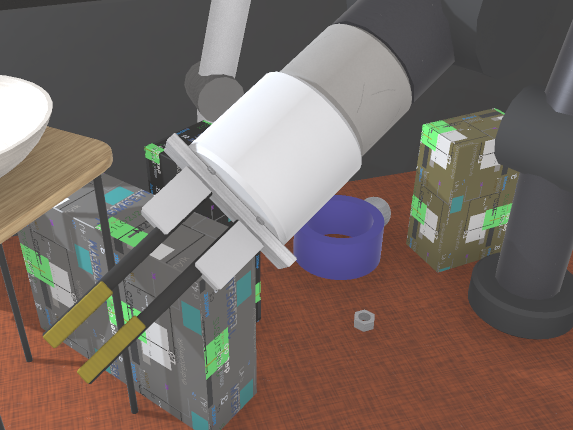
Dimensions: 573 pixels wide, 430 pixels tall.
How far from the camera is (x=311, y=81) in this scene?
1.065 ft

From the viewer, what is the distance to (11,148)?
0.36 meters

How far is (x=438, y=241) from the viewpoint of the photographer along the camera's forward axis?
0.74 meters

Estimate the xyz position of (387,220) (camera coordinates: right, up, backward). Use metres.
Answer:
(0.120, -0.006, -0.807)

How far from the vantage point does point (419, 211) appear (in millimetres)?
757

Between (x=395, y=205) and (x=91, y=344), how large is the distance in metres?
0.43

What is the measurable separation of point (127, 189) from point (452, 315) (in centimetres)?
35.6

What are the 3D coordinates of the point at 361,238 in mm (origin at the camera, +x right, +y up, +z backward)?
(80, -25, -725)

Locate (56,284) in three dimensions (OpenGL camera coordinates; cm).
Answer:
(-21.2, -6.4, -59.8)

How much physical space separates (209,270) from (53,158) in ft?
0.56

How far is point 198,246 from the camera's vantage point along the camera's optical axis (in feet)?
1.63

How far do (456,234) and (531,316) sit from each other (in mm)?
121

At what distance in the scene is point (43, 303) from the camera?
634 mm

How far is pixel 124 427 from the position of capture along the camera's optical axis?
0.57 metres

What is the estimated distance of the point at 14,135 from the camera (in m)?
0.43

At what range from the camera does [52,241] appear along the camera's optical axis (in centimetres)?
56.5
